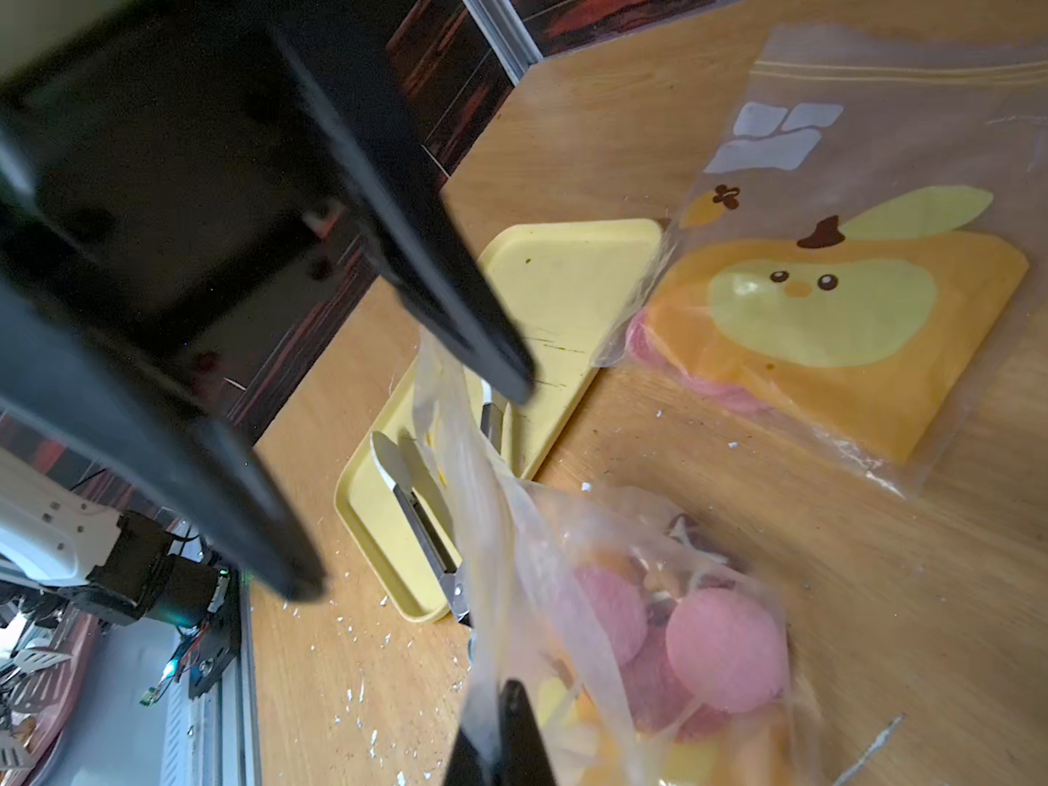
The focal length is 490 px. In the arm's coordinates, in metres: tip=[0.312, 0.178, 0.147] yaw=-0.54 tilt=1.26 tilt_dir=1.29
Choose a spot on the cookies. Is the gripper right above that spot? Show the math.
Cookies: pixel (722, 655)
Going straight down, the gripper lands at: (706, 781)
Offset right in the image ≈ 0.018 m
Offset up in the image ≈ 0.035 m
Image right, in the arm's axes = (cos(yaw), sin(yaw)) = (cos(-0.54), sin(-0.54)) = (0.858, -0.514)
Image up, in the arm's axes = (-sin(yaw), cos(yaw)) = (0.514, 0.858)
Move = offset right · image right + offset up · image up = 0.018 · (0.858, -0.514) + 0.035 · (0.514, 0.858) = (0.033, 0.021) m
New position = tip + move = (0.312, 0.178) + (0.033, 0.021) = (0.345, 0.199) m
Length of the move = √(0.033² + 0.021²) = 0.039 m
Lined up (within 0.02 m)? 0.039 ≥ 0.02, so no
